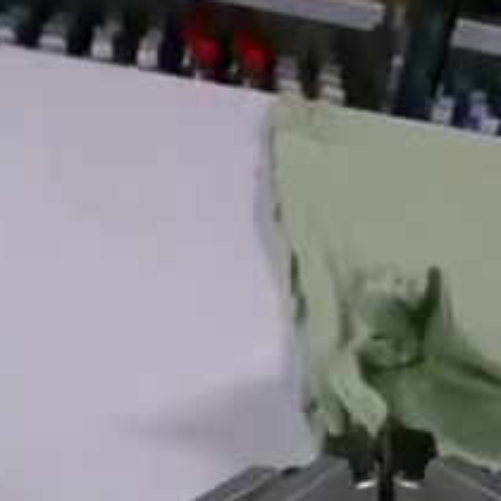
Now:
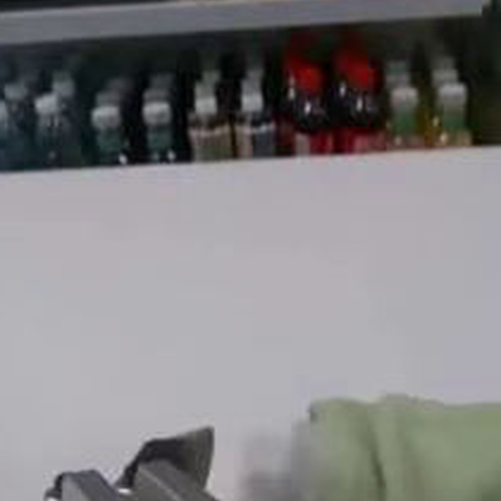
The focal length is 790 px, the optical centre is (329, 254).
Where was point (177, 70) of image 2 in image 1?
[80, 13]
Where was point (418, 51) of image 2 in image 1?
[310, 50]
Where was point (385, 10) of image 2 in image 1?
[286, 5]
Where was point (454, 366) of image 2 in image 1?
[256, 233]
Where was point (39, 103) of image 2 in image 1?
out of view
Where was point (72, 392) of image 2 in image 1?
out of view
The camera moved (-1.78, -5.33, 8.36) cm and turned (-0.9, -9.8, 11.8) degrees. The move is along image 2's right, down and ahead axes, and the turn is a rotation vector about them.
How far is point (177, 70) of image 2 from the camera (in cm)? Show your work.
Match in image 1: (80, 13)
Lens distortion: small
Corrected for the turn = (80, 13) rotated by (0.9, 9.8, -11.8) degrees = (178, 50)
Disparity in y = 50 − 70 = -20 px
Pixels from centre = 50 − 254 = -204 px
Depth = (focal length × move down − pixels from centre × move ahead) / disparity = (790 × (-5.33) − (-204) × 8.36) / (-20) = (-4210.7 − (-1705.44)) / (-20) = -2505.26 / (-20) = 125.3 cm
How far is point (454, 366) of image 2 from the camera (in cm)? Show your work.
Match in image 1: (256, 233)
Lens distortion: small
Corrected for the turn = (256, 233) rotated by (0.9, 9.8, -11.8) degrees = (386, 222)
Disparity in y = 222 − 366 = -144 px
Pixels from centre = 222 − 254 = -32 px
Depth = (focal length × move down − pixels from centre × move ahead) / disparity = (790 × (-5.33) − (-32) × 8.36) / (-144) = (-4210.7 − (-267.52)) / (-144) = -3943.18 / (-144) = 27.4 cm
